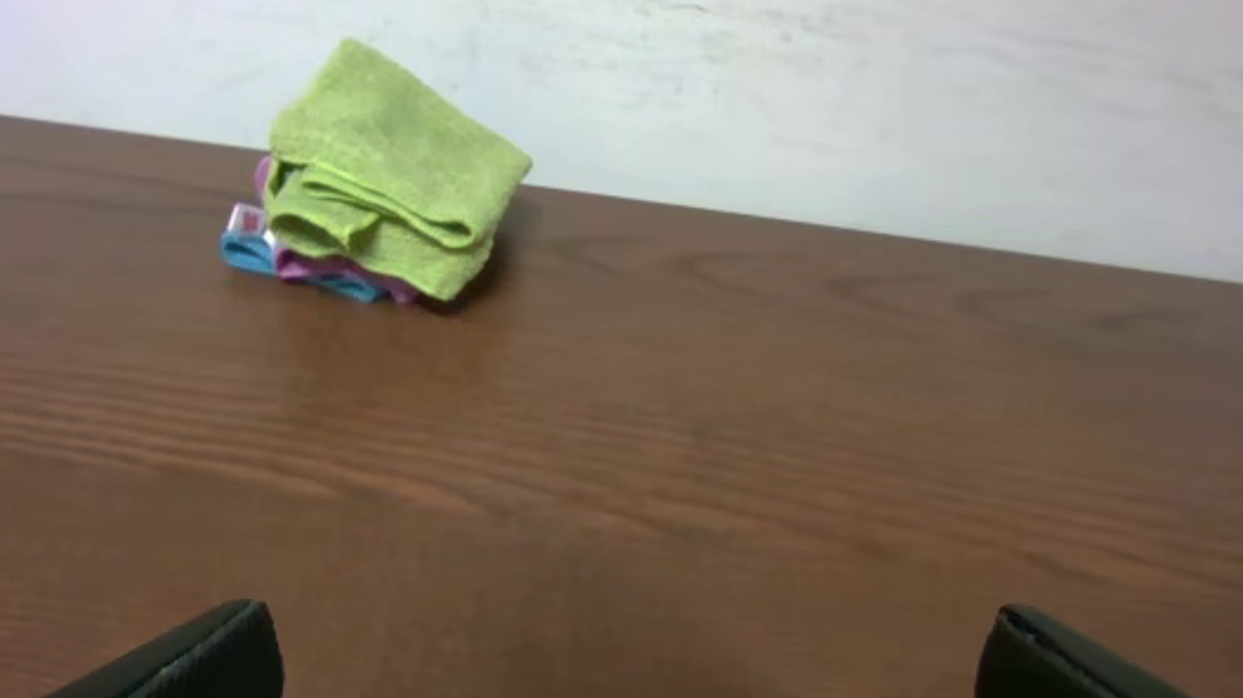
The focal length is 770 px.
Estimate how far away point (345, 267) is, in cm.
42.7
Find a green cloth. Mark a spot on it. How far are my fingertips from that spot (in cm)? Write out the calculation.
Where the fingertips would meet: at (615, 642), depth ≈ 9.5 cm
Green cloth: at (395, 180), depth ≈ 40.6 cm
Forward = object depth − fingertip depth = 40.6 − 9.5 = 31.1 cm
Right of the fingertips ≈ -12.0 cm
Down from the fingertips ≈ -13.5 cm
Distance = √(forward² + right² + down²) = √(31.1² + (-12.0)² + (-13.5)²) = 36.0 cm
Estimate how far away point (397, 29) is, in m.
0.563
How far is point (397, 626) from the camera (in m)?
0.274
